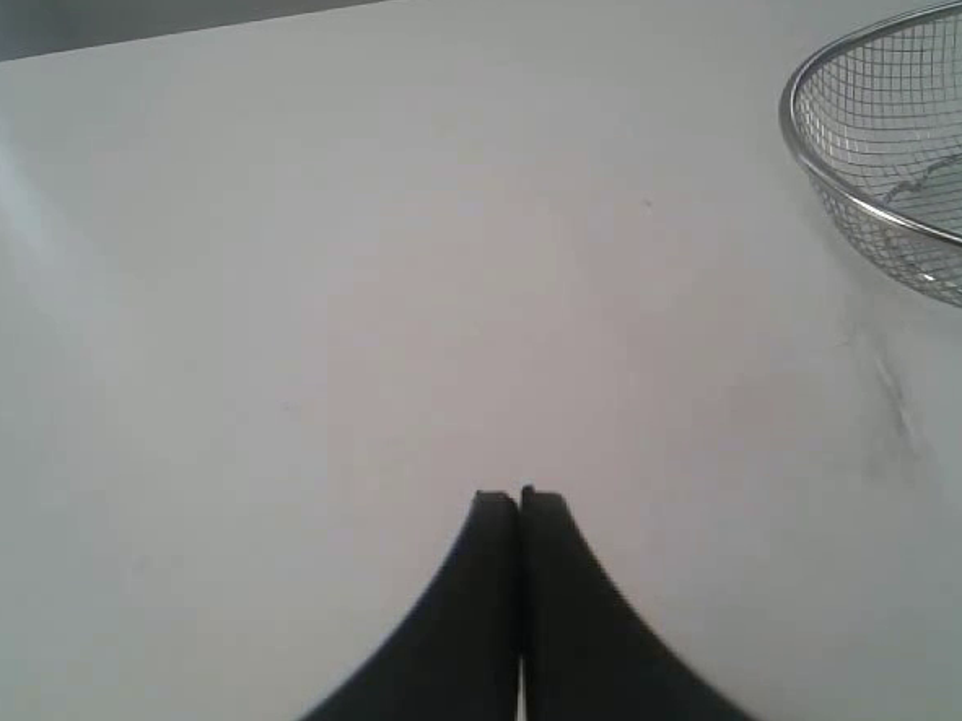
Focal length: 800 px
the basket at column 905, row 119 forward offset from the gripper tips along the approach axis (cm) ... 33.8
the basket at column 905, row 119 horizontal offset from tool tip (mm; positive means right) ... 208
